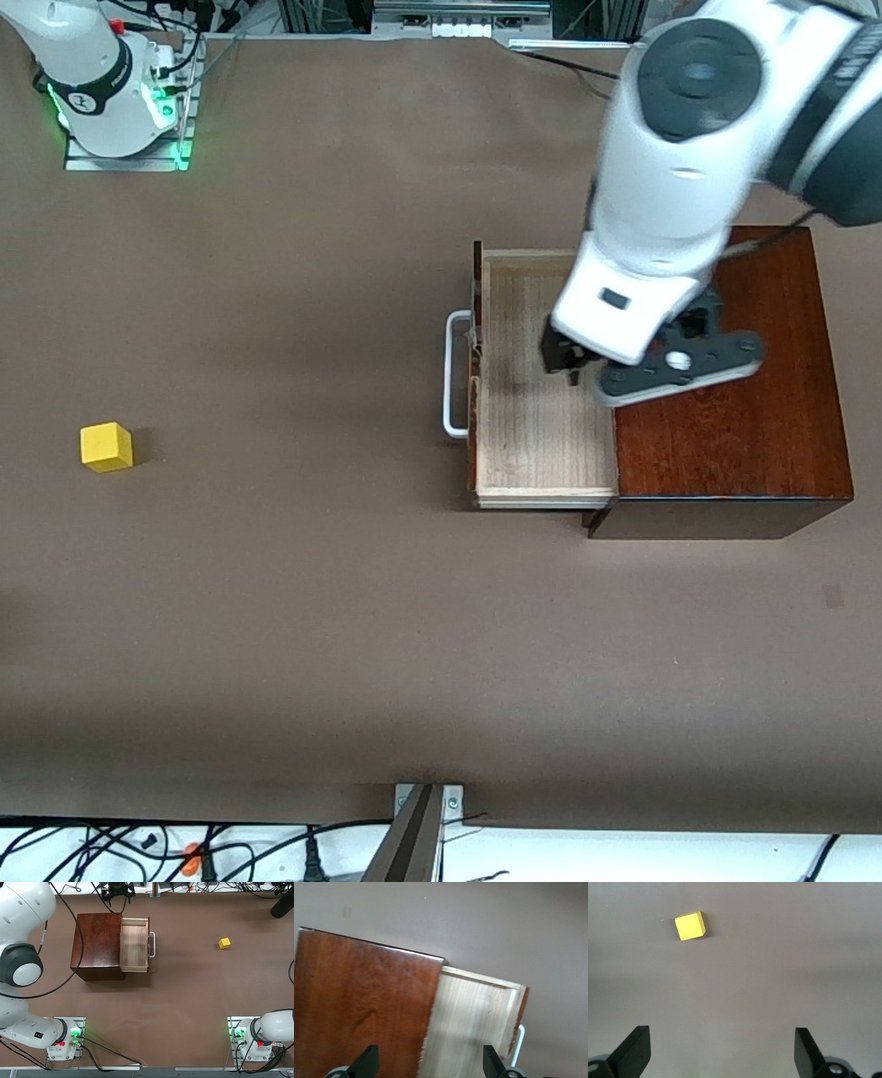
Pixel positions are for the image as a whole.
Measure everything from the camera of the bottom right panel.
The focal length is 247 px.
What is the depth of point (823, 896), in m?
0.54
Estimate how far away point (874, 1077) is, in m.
0.10
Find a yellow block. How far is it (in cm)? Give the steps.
Location: (690, 926)
Opposite edges: (677, 929), (704, 922)
Apparent size = sqrt((704 - 677)^2 + (929 - 922)^2) = 28 px
Real size ≈ 5.8 cm
Depth = focal length * real size / apparent size = 247 * 5.8 / 28 = 51.2 cm
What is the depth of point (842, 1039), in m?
0.63
